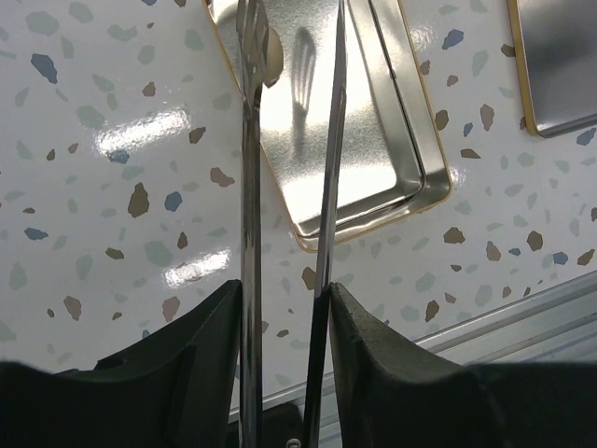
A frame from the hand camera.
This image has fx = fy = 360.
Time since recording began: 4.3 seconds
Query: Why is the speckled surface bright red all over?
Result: It isn't red; it is white with grey, blue and brown speckles.
Query: how far is it the spot at 410,159 to point 483,117
Answer in a sentence.
Result: My estimate is 7.0 cm.
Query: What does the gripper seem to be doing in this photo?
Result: handling cutlery near a metal tray
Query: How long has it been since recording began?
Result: 4.3 seconds
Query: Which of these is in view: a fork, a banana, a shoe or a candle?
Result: Fork
Query: Point 234,332 or the spot at 410,159: which one is farther away from the camera? Answer in a sentence.
Result: The farther one is the spot at 410,159.
